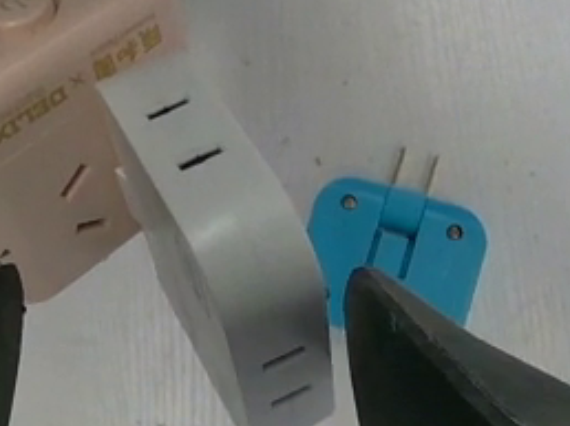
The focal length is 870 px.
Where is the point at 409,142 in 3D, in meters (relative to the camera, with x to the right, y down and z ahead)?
(0.048, -0.028, 0.345)

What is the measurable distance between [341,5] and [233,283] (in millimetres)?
249

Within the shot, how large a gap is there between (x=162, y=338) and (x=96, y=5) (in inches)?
8.66

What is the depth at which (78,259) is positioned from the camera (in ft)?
0.578

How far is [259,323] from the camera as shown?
129 mm

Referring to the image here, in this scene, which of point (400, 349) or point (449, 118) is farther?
point (449, 118)

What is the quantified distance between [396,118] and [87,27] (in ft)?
0.705

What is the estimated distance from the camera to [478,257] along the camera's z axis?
1.061 feet

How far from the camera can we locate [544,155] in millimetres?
339

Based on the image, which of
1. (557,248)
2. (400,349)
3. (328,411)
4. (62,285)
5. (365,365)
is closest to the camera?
(400,349)

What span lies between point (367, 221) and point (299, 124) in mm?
51

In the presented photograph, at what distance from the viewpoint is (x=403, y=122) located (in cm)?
34.5

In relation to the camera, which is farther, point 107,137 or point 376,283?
point 107,137

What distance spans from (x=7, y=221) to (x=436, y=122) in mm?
220

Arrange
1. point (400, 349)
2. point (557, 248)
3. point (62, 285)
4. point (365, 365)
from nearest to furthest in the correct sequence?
point (400, 349), point (365, 365), point (62, 285), point (557, 248)

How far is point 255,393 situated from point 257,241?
0.033 metres

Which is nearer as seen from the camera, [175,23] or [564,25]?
[175,23]

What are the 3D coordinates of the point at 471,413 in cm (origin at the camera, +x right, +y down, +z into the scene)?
(1.8, 1.9, 8.7)

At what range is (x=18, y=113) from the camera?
14.2 centimetres

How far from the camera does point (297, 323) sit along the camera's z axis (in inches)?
5.22

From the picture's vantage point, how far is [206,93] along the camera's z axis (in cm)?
13.9

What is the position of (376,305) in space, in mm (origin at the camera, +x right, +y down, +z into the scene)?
(13, 13, 128)

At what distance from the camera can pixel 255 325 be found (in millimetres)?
129
